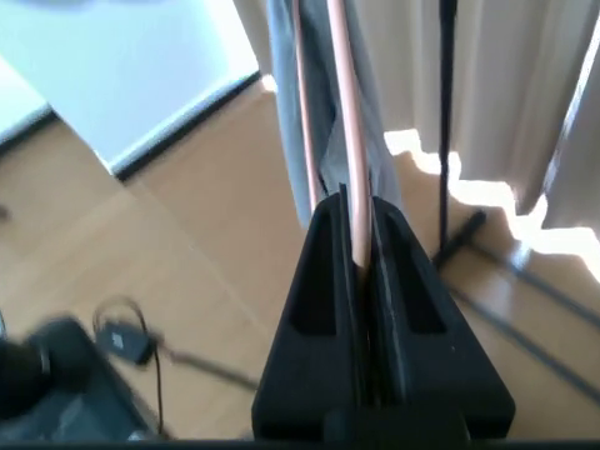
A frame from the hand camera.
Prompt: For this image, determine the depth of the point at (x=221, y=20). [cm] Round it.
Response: 174

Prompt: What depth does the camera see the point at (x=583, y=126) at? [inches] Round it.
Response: 32

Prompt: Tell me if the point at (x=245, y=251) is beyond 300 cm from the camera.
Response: no

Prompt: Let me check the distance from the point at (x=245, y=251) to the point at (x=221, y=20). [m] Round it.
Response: 1.02

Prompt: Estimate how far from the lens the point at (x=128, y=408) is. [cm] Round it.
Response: 44

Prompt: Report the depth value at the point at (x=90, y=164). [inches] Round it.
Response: 78

